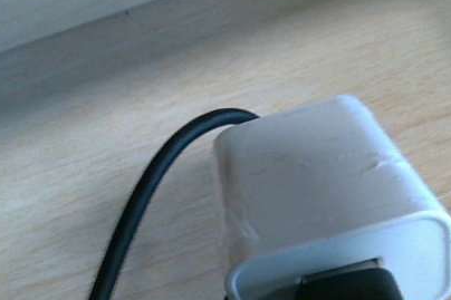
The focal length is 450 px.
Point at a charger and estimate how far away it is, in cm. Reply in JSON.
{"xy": [323, 191], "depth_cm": 8.0}
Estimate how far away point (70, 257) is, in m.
0.173
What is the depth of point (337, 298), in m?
0.069
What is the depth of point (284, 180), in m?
0.085
